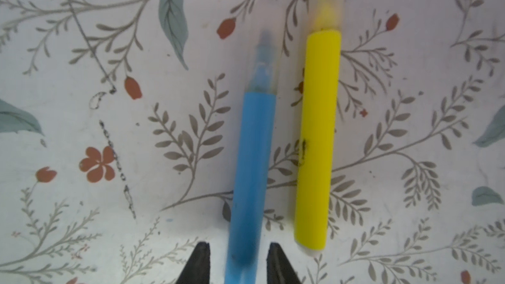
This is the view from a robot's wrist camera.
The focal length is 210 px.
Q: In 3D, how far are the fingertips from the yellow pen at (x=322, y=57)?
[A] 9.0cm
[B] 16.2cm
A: [A]
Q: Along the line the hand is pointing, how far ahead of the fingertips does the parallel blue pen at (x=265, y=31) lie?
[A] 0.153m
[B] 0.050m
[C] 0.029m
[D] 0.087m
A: [B]
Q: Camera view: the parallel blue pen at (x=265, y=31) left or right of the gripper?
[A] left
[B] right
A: [B]
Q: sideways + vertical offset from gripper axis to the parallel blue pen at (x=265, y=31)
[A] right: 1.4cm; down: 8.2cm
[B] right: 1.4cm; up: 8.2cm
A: [B]
